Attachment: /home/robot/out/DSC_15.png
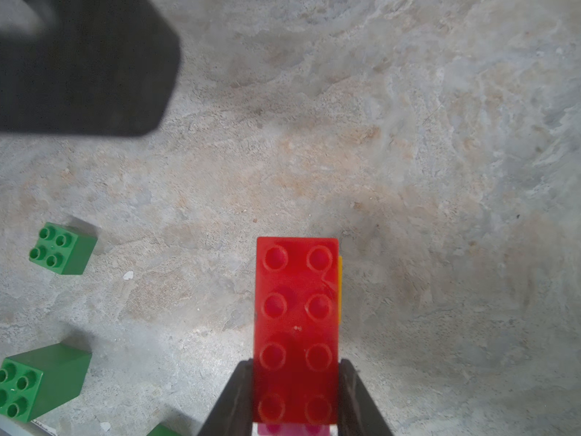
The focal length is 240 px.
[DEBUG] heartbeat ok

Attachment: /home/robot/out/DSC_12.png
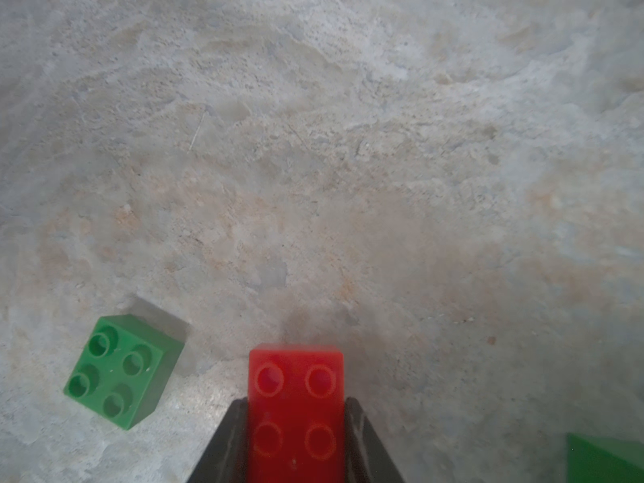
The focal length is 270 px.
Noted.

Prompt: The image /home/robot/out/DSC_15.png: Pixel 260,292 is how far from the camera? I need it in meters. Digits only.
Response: 0.087

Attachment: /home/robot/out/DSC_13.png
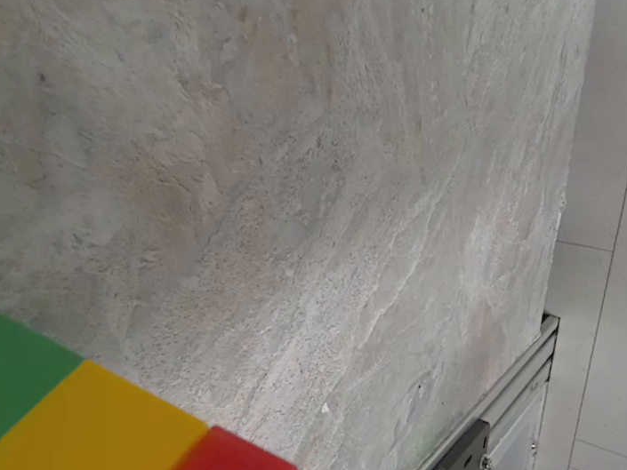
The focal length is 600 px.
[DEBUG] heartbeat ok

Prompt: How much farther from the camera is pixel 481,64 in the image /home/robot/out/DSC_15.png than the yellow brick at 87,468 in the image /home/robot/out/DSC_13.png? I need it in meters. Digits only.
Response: 0.118

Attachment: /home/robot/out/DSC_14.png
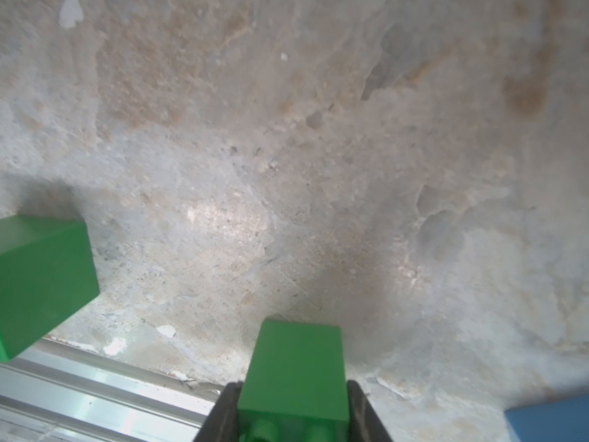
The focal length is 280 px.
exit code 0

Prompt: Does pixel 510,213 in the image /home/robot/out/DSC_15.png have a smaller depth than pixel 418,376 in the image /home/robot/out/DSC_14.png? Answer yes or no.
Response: no

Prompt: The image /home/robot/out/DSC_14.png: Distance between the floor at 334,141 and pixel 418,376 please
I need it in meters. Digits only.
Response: 0.094

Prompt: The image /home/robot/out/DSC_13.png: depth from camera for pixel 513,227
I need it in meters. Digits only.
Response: 0.443

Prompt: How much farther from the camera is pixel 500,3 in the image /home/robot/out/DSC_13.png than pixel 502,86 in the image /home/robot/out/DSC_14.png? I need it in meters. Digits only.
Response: 0.267

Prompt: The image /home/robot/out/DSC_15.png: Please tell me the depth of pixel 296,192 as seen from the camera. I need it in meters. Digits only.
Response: 0.214

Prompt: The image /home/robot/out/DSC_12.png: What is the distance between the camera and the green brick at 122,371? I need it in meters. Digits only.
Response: 0.098

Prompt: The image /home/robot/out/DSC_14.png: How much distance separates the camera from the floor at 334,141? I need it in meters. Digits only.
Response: 0.090

